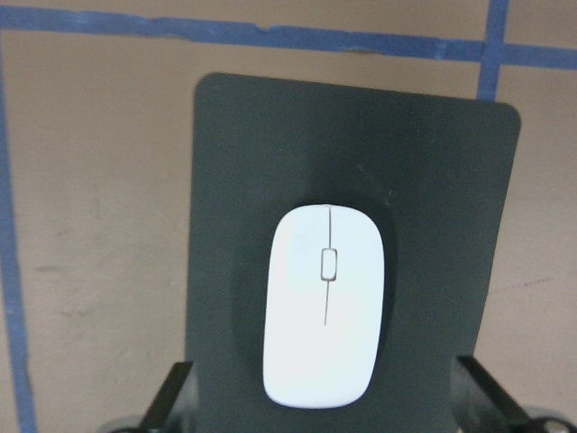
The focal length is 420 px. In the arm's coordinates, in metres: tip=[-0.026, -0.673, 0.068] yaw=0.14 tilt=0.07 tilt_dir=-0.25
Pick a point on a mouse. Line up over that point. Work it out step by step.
Mouse: pixel (325, 289)
Spot straight below the gripper: (308, 322)
Error right in the image: about 0.008 m
Error up in the image: about 0.017 m
Image right, in the arm's axes = (cos(yaw), sin(yaw)) = (cos(0.14), sin(0.14)) = (0.990, 0.140)
Image up, in the arm's axes = (-sin(yaw), cos(yaw)) = (-0.140, 0.990)
Move = error right * image right + error up * image up = 0.008 * (0.990, 0.140) + 0.017 * (-0.140, 0.990) = (0.006, 0.018) m
Goal = tip + move = (-0.026, -0.673) + (0.006, 0.018) = (-0.020, -0.655) m
Distance to move = sqrt(0.006^2 + 0.018^2) = 0.019 m
Lined up before moving (within 0.02 m)? 0.019 < 0.02, so yes
